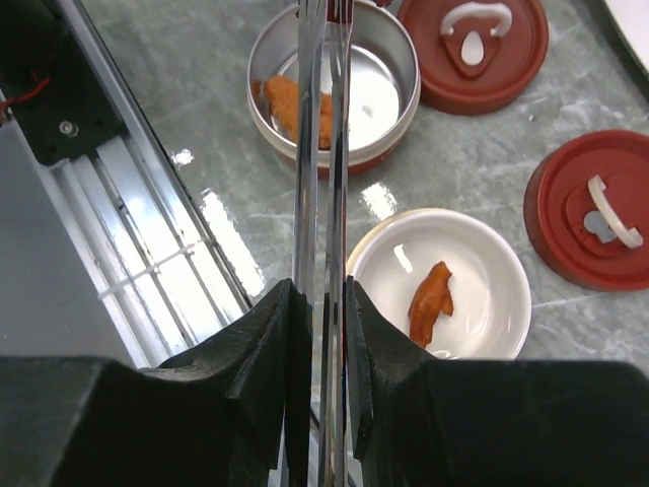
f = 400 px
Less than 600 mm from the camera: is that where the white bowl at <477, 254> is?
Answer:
yes
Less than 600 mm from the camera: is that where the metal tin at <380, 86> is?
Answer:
yes
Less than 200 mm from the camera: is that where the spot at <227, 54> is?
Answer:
no
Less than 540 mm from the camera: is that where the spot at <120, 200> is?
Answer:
yes
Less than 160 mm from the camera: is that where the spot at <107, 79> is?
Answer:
no
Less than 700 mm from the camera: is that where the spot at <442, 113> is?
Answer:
yes
